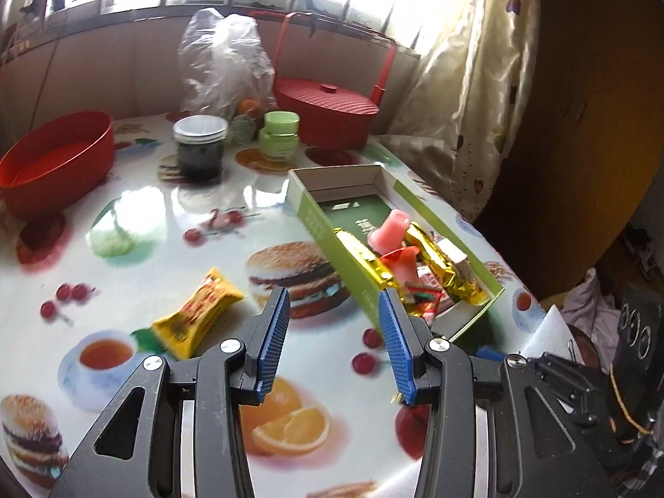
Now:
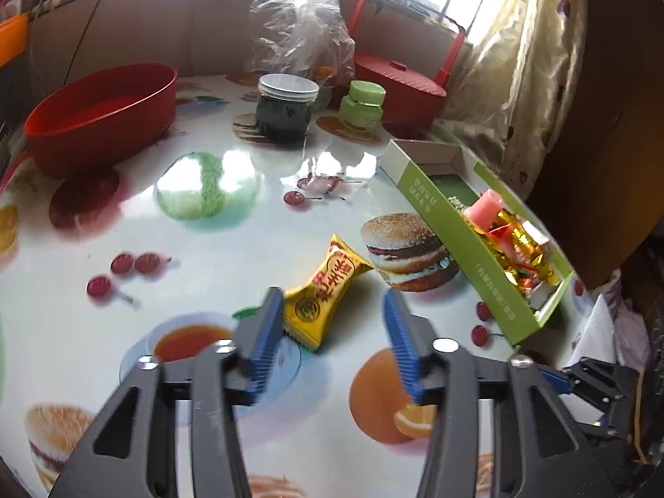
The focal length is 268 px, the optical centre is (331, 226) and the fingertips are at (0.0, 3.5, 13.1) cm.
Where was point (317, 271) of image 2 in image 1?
[187, 301]
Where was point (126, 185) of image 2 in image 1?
[69, 227]
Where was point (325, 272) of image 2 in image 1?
[193, 302]
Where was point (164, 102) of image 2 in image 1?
[101, 151]
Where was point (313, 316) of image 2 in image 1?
[183, 337]
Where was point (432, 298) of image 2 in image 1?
[309, 325]
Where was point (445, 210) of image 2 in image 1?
[331, 239]
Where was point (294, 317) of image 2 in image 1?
[170, 337]
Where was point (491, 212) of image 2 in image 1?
[396, 234]
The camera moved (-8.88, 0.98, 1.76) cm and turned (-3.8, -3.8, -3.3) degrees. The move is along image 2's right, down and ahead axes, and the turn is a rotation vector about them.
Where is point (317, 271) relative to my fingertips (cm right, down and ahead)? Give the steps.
Match in image 1: (187, 301)
Lens distortion: too large to triangulate
Depth by eye: about 16.4 cm
Right of the camera = (x - centre x) * depth / focal length = (317 - 331) * 16.4 / 268 = -0.9 cm
Down from the camera = (y - centre y) * depth / focal length = (271 - 226) * 16.4 / 268 = 2.8 cm
From the fingertips = (right, down, depth) - fingertips = (-0.9, 2.8, 16.4) - (0.0, 3.5, 13.1) = (-0.9, -0.7, 3.3) cm
Would closing now pinch that exact spot? no
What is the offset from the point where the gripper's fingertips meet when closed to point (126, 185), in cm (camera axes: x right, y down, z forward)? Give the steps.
Match in image 1: (69, 227)
Lens distortion: too large to triangulate
Depth by eye: about 18.7 cm
Right of the camera: about -18.5 cm
Down from the camera: about -3.7 cm
From the fingertips = (right, down, depth) - fingertips = (-18.5, -3.7, 18.7) - (0.0, 3.5, 13.1) = (-18.5, -7.2, 5.6) cm
Would closing now pinch that exact spot? no
